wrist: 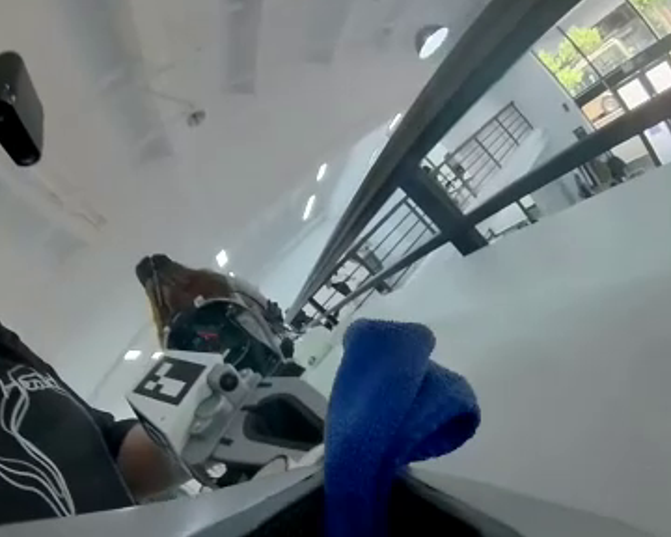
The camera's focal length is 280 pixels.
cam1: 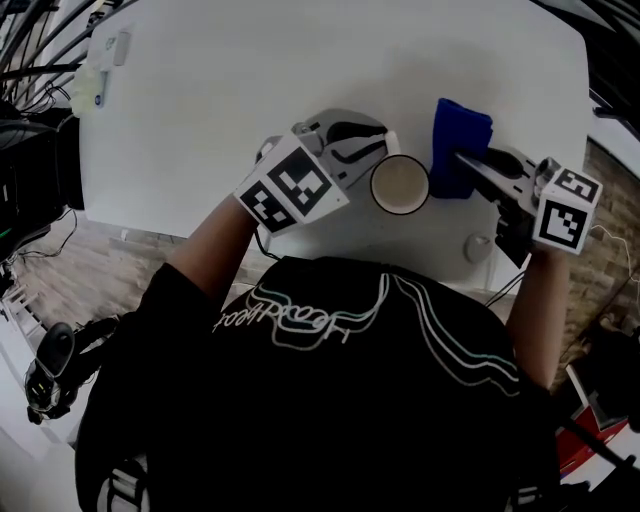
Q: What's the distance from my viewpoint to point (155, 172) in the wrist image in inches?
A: 136.8 inches
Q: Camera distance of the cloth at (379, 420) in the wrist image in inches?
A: 3.3 inches
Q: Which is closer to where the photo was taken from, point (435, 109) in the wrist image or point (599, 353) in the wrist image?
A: point (599, 353) in the wrist image
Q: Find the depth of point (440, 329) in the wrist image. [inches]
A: 15.2 inches
